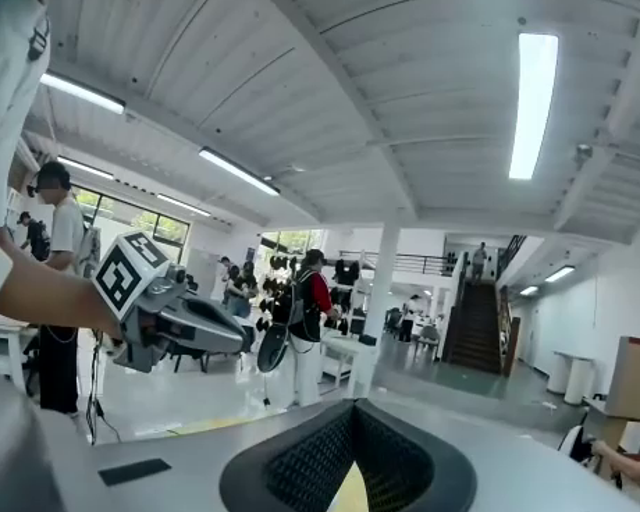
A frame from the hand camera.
1. is pixel x=338, y=139 further away than 500 cm from cam
Return a boolean.
False
2. Camera distance of pixel x=180, y=227?
537 cm.
3. Q: distance between pixel x=284, y=226 and pixel x=444, y=141?
376 cm.
4. Say how far pixel x=484, y=141 is from pixel x=338, y=139.
151 cm.
5. Depth estimate for pixel x=444, y=141, please.
178 cm.
6. What's the depth to pixel x=284, y=226?
495 cm.
